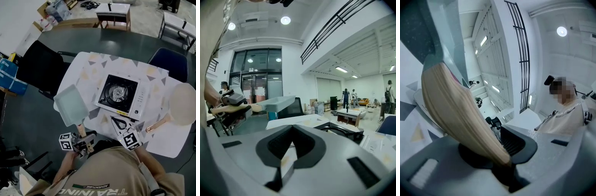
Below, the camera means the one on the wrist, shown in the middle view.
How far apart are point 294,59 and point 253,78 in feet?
9.35

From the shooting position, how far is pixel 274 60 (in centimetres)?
314.0

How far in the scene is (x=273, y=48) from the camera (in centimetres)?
301.3

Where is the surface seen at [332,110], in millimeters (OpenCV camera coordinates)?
(2475, 870, 3867)

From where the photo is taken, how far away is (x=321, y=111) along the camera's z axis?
332.3 cm

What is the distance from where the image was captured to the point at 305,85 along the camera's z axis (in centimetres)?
361.6

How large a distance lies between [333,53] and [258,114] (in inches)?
185.11

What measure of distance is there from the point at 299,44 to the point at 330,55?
308.8 cm

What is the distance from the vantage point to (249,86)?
2.63 meters

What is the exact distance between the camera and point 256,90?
9.261ft

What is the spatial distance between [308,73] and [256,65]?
11.265ft

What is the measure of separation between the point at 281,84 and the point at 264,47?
2945mm

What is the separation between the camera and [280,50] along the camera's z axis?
3.26 m

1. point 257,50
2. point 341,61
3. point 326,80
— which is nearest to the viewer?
point 341,61

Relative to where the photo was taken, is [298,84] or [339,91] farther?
[339,91]

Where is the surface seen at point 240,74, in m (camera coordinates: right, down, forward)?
(-3.339, -1.378, 2.293)

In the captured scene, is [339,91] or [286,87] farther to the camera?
[339,91]

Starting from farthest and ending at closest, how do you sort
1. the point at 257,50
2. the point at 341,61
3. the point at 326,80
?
the point at 326,80 > the point at 257,50 > the point at 341,61

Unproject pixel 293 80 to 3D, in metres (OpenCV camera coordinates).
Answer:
(-0.278, -1.044, 3.359)

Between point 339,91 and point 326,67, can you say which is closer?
point 326,67

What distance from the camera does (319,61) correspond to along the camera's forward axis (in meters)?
2.20

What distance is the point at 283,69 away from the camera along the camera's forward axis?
3133 mm

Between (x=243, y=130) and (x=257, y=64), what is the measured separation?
11.692ft
